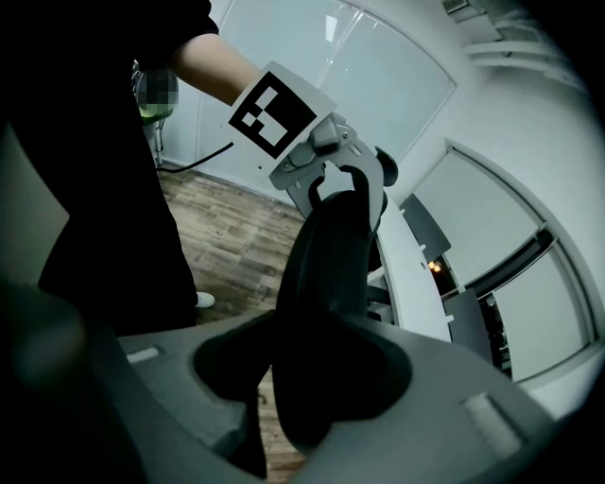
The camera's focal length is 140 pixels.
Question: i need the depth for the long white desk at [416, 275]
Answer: I'd estimate 0.83 metres.

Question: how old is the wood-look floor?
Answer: i can't tell how old the floor is just from the photo.

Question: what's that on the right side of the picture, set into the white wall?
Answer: it looks like a window with pale panels or blinds and a dark gap between them.

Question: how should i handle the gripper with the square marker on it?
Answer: hold it steady and try not to cover or scratch the marker, so cameras can still see it.

